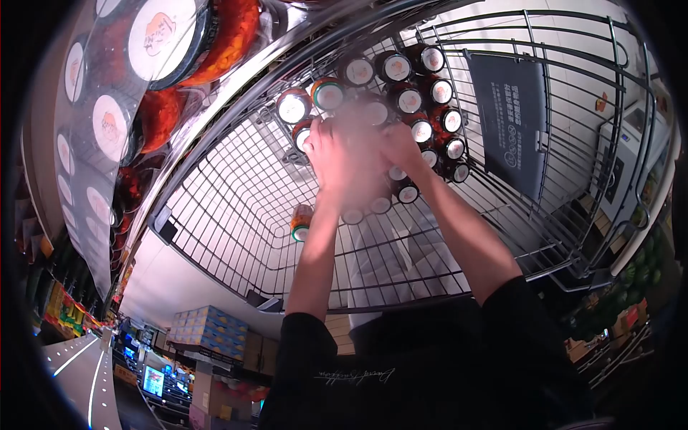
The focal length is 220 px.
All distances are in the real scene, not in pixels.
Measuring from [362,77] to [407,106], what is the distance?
0.109 metres

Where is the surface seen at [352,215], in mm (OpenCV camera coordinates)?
(0, 17, 558)

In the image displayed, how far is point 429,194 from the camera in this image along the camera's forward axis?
32.9cm

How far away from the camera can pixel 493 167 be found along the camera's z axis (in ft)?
1.335

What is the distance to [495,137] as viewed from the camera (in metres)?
0.346

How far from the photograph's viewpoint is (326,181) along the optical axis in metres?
0.409

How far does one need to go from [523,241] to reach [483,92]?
314mm

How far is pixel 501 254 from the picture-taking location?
0.725 ft

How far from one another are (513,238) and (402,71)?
410 millimetres

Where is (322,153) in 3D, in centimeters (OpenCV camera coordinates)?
(-5.4, -10.2, 39.4)

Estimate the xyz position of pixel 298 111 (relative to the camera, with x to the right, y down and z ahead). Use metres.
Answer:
(-0.098, -0.180, 0.369)

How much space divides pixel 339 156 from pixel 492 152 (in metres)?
0.317

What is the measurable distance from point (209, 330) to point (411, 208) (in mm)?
3374

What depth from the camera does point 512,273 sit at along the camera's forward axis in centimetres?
20.9

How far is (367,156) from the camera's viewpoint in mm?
547

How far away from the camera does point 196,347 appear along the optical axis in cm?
214.5

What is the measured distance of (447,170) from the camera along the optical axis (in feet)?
1.728
